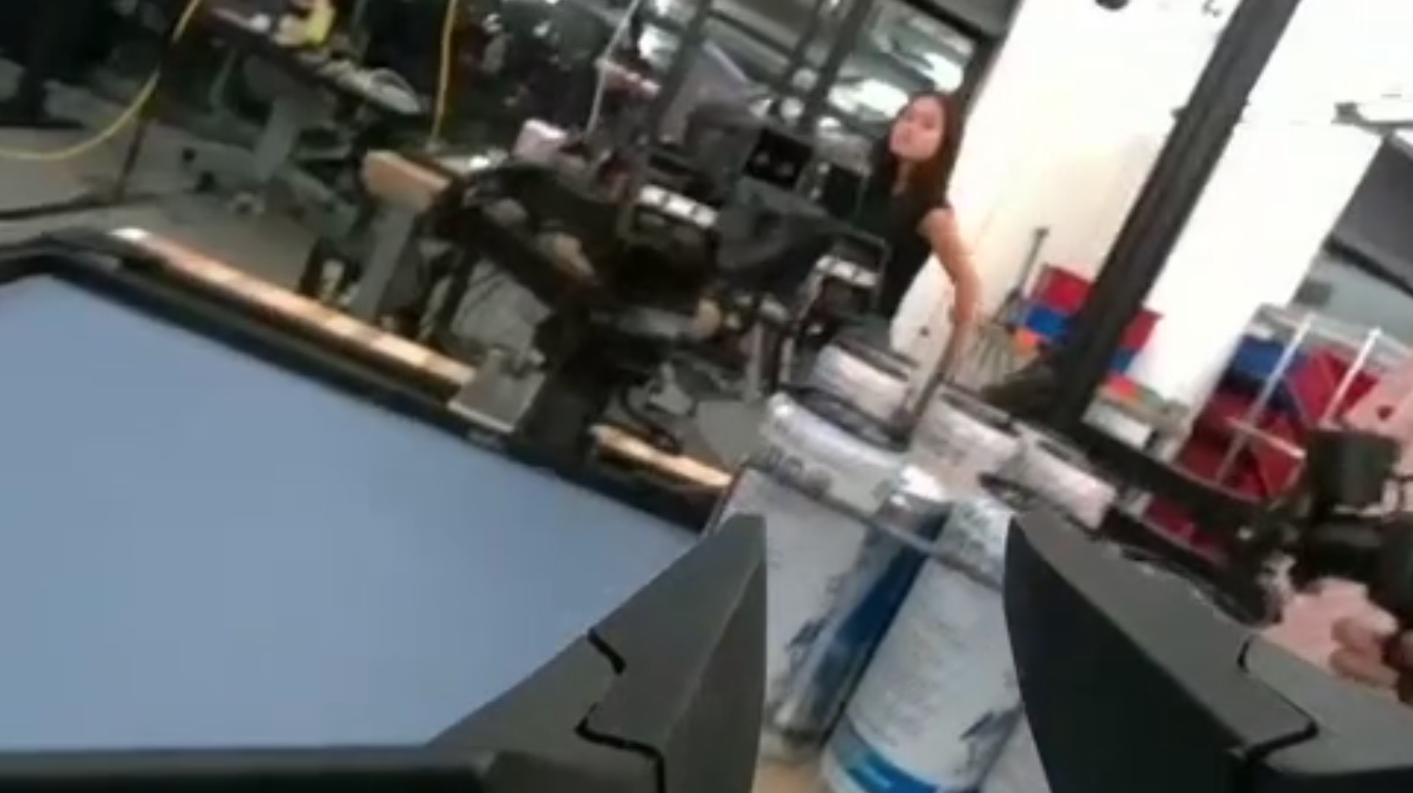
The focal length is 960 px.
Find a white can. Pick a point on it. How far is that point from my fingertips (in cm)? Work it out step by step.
Where the fingertips would meet: at (887, 558), depth ≈ 11.0 cm
White can: at (929, 712), depth ≈ 35.7 cm
Forward = object depth - fingertip depth = 35.7 - 11.0 = 24.7 cm
Right of the fingertips ≈ 3.9 cm
Down from the fingertips ≈ 10.1 cm
Total distance = sqrt(forward^2 + right^2 + down^2) = sqrt(24.7^2 + 3.9^2 + 10.1^2) = 27.0 cm
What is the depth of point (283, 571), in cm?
44.7
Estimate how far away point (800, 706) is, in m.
0.402
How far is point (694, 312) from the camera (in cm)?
68.4
